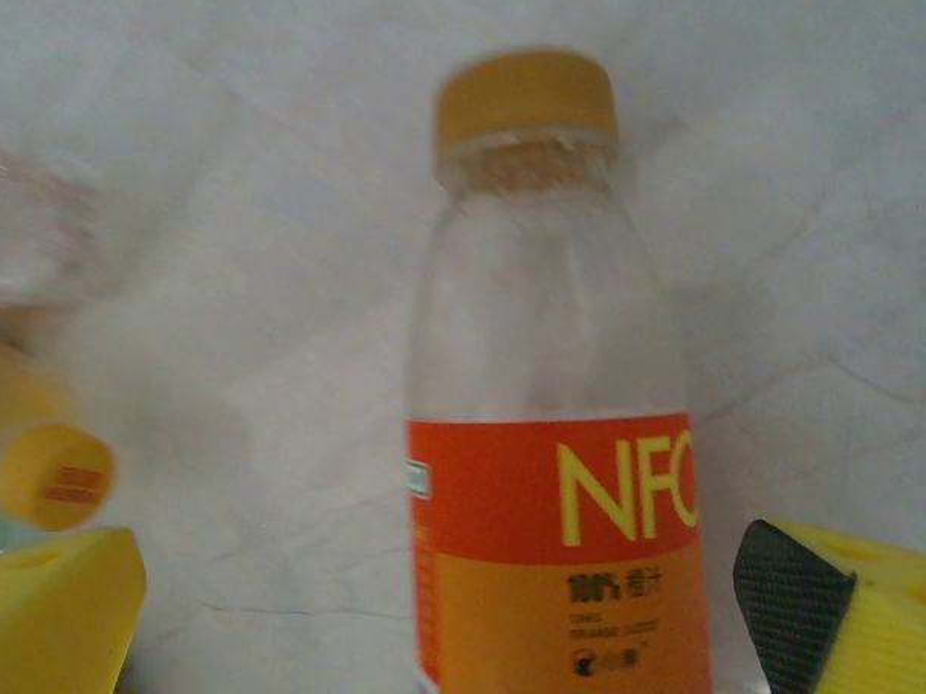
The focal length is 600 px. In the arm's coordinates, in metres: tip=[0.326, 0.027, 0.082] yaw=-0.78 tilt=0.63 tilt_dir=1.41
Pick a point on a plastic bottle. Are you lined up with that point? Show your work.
Plastic bottle: at (556, 549)
Going straight down, the gripper lands at: (464, 535)
Gap right in the picture ≈ 0.015 m
Gap up in the picture ≈ -0.001 m
Picture right, in the arm's axes = (cos(yaw), sin(yaw)) = (cos(-0.78), sin(-0.78)) = (0.711, -0.703)
Picture up, in the arm's axes = (-sin(yaw), cos(yaw)) = (0.703, 0.711)
Move = gap right · picture right + gap up · picture up = 0.015 · (0.711, -0.703) + (-0.001) · (0.703, 0.711) = (0.010, -0.011) m
Target = tip + move = (0.326, 0.027) + (0.010, -0.011) = (0.336, 0.016) m
Length of the move = √(0.010² + (-0.011)²) = 0.015 m
Lined up (within 0.02 m)? 0.015 < 0.02, so yes
